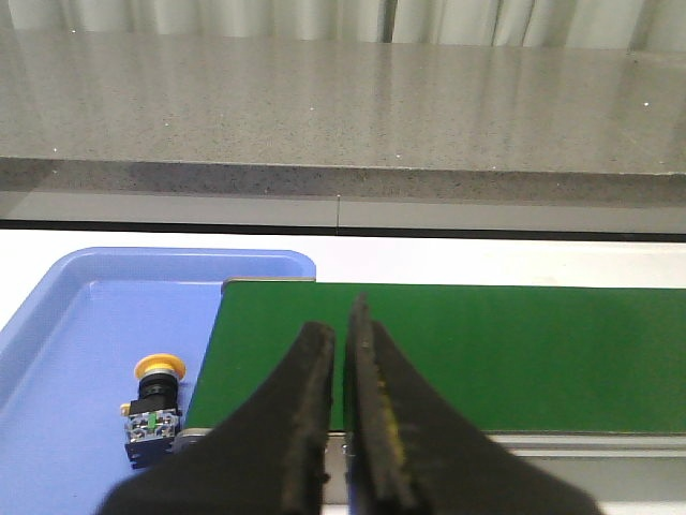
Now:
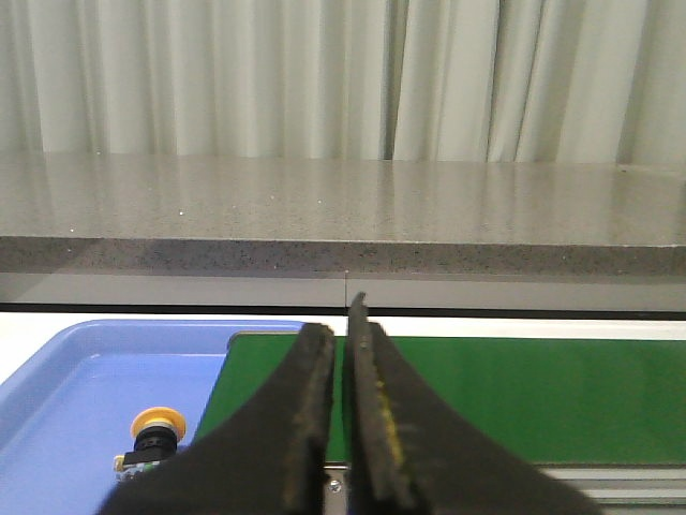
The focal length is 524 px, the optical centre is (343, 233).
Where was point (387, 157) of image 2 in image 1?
[386, 37]
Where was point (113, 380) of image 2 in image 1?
[113, 310]
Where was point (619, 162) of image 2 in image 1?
[632, 48]
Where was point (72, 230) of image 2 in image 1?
[55, 149]
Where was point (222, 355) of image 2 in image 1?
[218, 288]
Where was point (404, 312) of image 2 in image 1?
[395, 233]
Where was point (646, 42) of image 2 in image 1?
out of view
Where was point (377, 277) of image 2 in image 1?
[369, 201]
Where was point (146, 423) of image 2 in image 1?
[148, 369]
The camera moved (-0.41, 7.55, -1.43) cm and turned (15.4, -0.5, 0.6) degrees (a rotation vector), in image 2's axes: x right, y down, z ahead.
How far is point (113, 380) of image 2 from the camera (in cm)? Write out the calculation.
Same point in image 1: (113, 310)
Lens distortion: small
Corrected for the turn = (113, 310) rotated by (-15.4, 0.5, -0.6) degrees = (102, 466)
Parallax in y = 466 - 380 = 86 px
Pixels from centre = 466 - 233 = 233 px
Depth = (focal length × move down - pixels from centre × move ahead) / parallax = (524 × 7.55 - 233 × (-1.43)) / 86 = (3956.2 - (-333.19)) / 86 = 4289.39 / 86 = 49.9 cm
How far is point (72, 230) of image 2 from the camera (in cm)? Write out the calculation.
Same point in image 1: (55, 149)
Lens distortion: small
Corrected for the turn = (55, 149) rotated by (-15.4, 0.5, -0.6) degrees = (62, 294)
Parallax in y = 294 - 230 = 64 px
Pixels from centre = 294 - 233 = 61 px
Depth = (focal length × move down - pixels from centre × move ahead) / parallax = (524 × 7.55 - 61 × (-1.43)) / 64 = (3956.2 - (-87.23)) / 64 = 4043.43 / 64 = 63.2 cm
